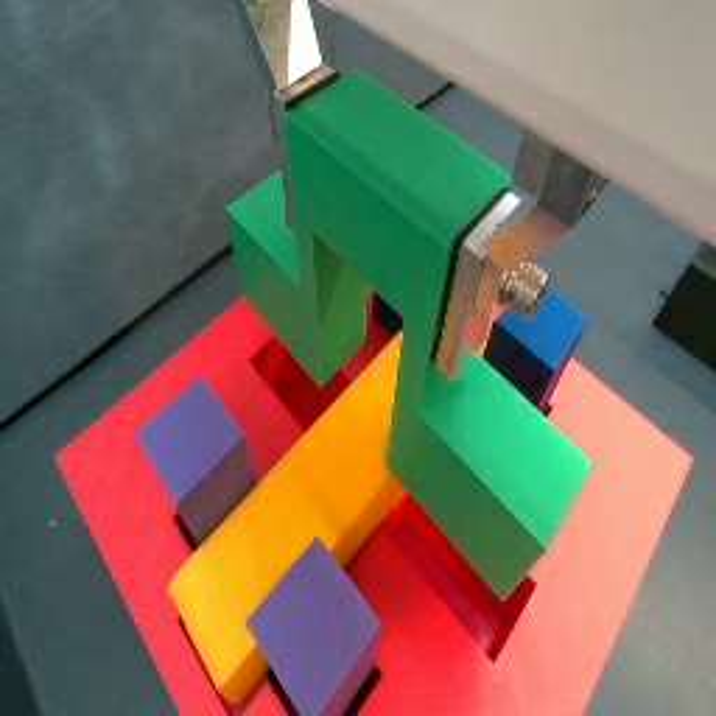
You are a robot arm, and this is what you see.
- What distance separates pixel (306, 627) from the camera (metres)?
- Roughly 0.133 m from the viewpoint.
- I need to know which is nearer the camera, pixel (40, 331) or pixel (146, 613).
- Pixel (146, 613) is closest.
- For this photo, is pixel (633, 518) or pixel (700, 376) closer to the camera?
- Pixel (633, 518) is nearer the lens.
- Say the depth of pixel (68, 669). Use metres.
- 0.223 m.
